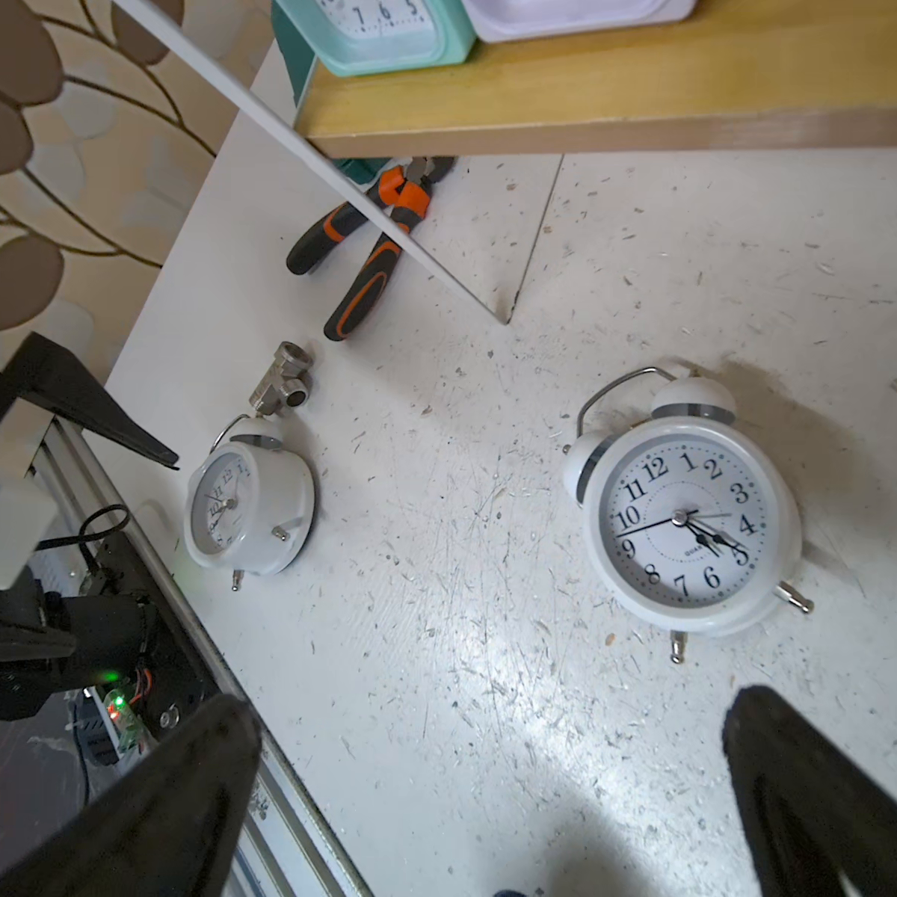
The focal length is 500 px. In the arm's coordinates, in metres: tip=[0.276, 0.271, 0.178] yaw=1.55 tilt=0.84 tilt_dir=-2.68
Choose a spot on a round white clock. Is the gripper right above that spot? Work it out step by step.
Round white clock: pixel (676, 487)
Where the gripper would land: (644, 640)
Error right in the picture ≈ 0.024 m
Error up in the picture ≈ 0.062 m
Picture right, in the arm's axes = (cos(yaw), sin(yaw)) = (cos(1.55), sin(1.55)) = (0.021, 1.000)
Picture up, in the arm's axes = (-sin(yaw), cos(yaw)) = (-1.000, 0.021)
Move = error right × picture right + error up × picture up = 0.024 × (0.021, 1.000) + 0.062 × (-1.000, 0.021) = (-0.061, 0.025) m
Target = tip + move = (0.276, 0.271) + (-0.061, 0.025) = (0.215, 0.296) m
Length of the move = √((-0.061)² + 0.025²) = 0.066 m
Lined up (within 0.02 m)? 0.066 ≥ 0.02, so no
